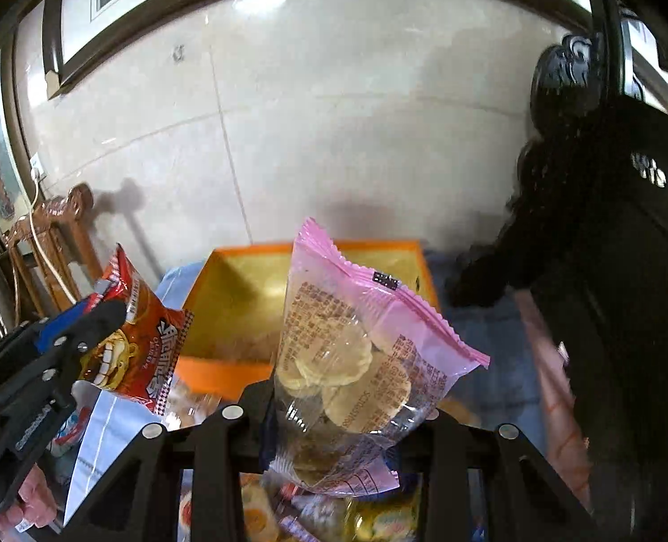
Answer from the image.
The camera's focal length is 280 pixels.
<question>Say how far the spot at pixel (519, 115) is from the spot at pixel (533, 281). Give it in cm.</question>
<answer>Around 26.0 cm.</answer>
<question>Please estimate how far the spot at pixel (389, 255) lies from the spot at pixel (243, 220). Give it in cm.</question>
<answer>Around 25.7 cm.</answer>
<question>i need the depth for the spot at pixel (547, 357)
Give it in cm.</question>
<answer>Around 31.3 cm.</answer>
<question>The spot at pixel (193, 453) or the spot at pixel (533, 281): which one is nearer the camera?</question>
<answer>The spot at pixel (193, 453).</answer>
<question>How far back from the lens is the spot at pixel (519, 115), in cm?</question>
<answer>Around 29.1 cm.</answer>
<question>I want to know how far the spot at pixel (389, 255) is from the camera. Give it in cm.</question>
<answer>Around 40.0 cm.</answer>
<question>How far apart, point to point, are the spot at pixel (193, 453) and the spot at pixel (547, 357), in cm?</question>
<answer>Around 45.6 cm.</answer>
